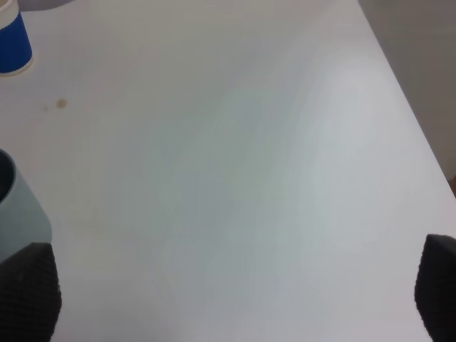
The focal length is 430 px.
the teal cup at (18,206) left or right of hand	Left
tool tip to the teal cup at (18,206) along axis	0.202 m
